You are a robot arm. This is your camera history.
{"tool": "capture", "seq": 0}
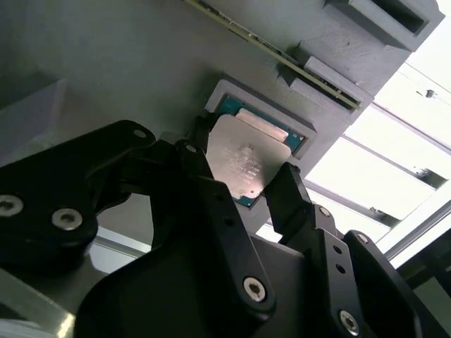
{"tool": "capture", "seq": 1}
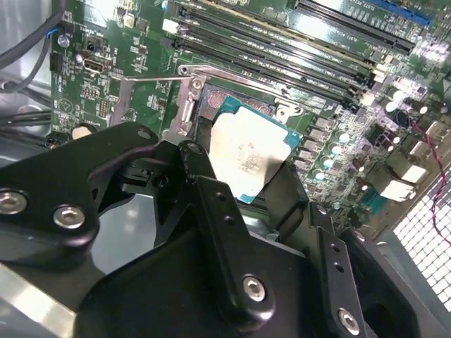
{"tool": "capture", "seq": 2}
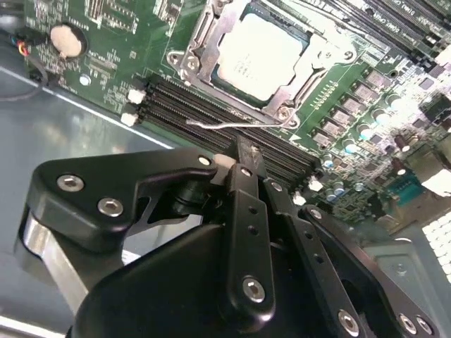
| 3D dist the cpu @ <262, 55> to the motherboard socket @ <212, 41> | 3.2 centimetres |
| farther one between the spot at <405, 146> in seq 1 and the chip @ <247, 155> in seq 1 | the spot at <405, 146> in seq 1 |
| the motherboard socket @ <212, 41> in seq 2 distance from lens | 16.9 centimetres |
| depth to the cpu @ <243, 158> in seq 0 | 14.6 centimetres |
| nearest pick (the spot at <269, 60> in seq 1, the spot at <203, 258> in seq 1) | the spot at <203, 258> in seq 1 |
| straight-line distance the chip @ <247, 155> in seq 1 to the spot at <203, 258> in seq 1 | 8.5 centimetres |
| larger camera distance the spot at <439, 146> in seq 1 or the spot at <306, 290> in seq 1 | the spot at <439, 146> in seq 1 |
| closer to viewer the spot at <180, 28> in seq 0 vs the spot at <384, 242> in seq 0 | the spot at <180, 28> in seq 0 |
